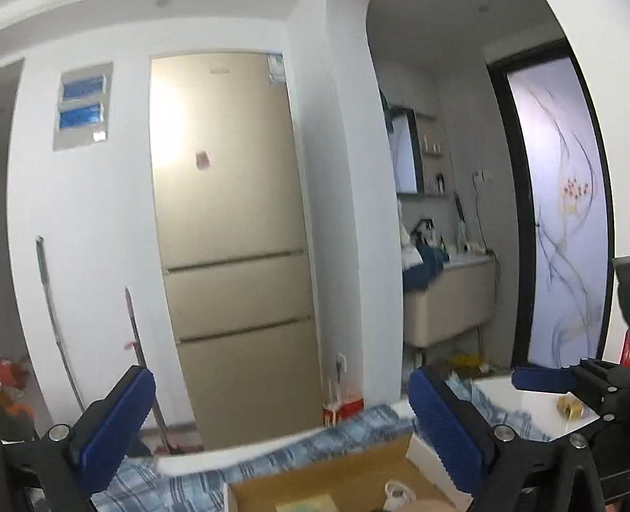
Tell me how far into the scene the tall fridge @ (229, 252) sits, measured from the camera. Report lengths in centimetres. A rough figure will do. Format: JSON Answer: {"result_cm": 100}
Tell me how far into the scene pixel (162, 298) sits, measured from the camera. Report lengths in centimetres. A rough figure will do. Format: JSON Answer: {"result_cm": 136}
Tell me how far into the scene pixel (205, 191) sits, measured from the camera. Report lengths in centimetres. A rough figure will do. Format: JSON Answer: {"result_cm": 96}
Tell me how far into the scene pixel (103, 498) sits, measured from the camera. Report lengths in centimetres. A rough figure will do. Format: JSON Answer: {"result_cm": 20}
Tell me how far into the scene pixel (320, 458) sits, measured from the camera. Report lengths in centimetres. A rough figure will do. Format: JSON Answer: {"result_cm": 34}
Tell me how far into the scene pixel (195, 38) sits, measured from the camera. Report lengths in centimetres. A rough figure will do. Format: JSON Answer: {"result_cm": 136}
From this vantage point, how far off is pixel (439, 239), in centimetres? A rough figure will do. Format: JSON Answer: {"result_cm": 205}
